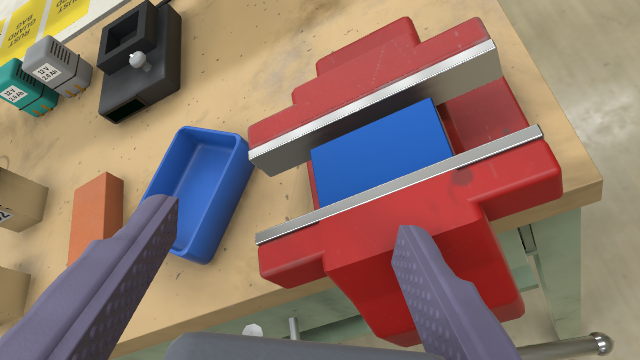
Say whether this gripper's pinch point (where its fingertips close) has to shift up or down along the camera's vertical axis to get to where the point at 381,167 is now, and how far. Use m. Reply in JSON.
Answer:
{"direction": "up", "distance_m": 0.025}

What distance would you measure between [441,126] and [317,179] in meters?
0.068

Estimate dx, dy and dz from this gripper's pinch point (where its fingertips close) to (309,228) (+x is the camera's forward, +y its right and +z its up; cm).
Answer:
(5.1, 0.6, -0.5)

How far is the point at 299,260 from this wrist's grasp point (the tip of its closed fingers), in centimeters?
4.9

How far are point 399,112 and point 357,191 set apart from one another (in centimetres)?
4.7

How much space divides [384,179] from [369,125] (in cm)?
3.4

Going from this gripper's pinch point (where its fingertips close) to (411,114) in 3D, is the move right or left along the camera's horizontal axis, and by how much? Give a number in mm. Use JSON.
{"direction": "right", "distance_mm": 57}

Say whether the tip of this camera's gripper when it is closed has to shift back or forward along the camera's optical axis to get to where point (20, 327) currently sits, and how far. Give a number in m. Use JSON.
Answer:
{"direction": "back", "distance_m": 0.079}

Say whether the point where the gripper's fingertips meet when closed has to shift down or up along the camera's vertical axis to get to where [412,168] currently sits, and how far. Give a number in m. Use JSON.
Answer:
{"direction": "up", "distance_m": 0.024}

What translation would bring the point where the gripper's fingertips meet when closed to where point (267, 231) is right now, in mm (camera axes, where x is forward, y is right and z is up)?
(61, -15, -7)

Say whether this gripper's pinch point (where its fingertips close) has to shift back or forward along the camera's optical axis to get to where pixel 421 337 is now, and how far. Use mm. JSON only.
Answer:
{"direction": "back", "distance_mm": 38}

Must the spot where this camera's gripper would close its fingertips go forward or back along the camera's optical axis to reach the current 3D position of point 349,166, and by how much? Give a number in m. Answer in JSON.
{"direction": "forward", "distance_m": 0.061}

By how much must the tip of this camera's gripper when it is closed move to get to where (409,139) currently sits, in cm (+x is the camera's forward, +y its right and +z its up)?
(5.2, 5.5, 3.9)

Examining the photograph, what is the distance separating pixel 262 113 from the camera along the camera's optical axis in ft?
1.499

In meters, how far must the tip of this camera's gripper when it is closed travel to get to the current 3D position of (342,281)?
0.054

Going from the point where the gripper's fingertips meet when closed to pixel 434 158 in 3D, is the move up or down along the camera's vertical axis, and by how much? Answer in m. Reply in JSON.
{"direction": "up", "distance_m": 0.029}

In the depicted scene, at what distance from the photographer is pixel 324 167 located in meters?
0.236

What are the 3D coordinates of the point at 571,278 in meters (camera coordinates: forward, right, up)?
(0.541, 0.304, -0.119)

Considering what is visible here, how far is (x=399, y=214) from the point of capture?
0.198 metres

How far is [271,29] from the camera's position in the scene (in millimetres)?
511
